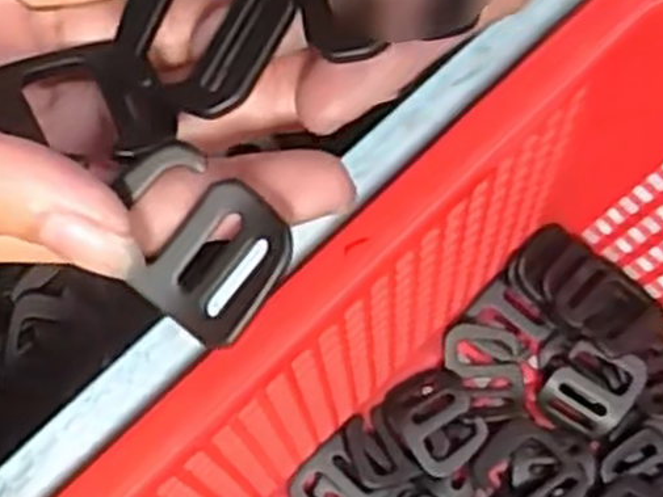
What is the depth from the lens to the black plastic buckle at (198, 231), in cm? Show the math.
Edge pixels: (113, 181), (265, 300)
Actual size across the view ≈ 3.2 cm
Apparent size = √((265 - 113)² + (300 - 181)²) = 193 px
Focal length ≈ 1010 px
Distance = focal length × actual size / apparent size = 1010 × 3.2 / 193 = 16.7 cm
